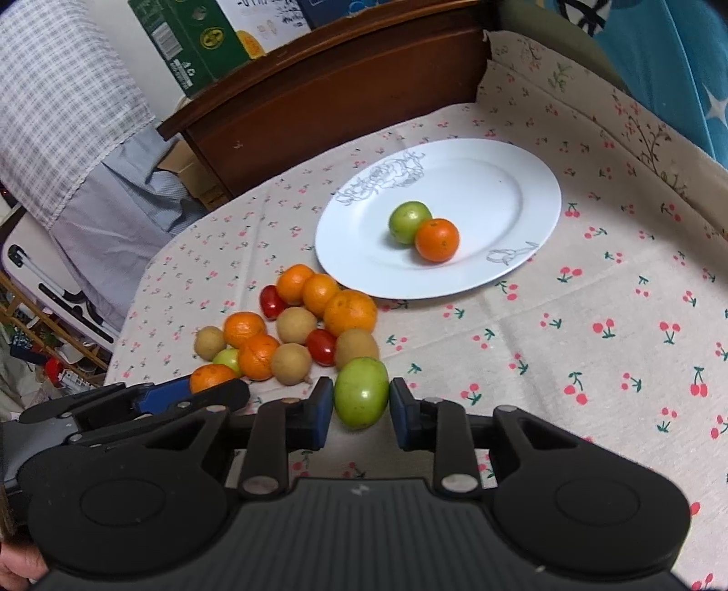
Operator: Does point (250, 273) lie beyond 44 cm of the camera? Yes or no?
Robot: No
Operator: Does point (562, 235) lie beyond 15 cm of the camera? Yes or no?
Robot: Yes
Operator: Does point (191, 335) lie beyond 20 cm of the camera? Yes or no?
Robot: Yes
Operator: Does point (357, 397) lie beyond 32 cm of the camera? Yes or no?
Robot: No
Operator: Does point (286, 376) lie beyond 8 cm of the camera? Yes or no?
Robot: Yes
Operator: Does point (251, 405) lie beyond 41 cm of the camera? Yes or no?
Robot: No
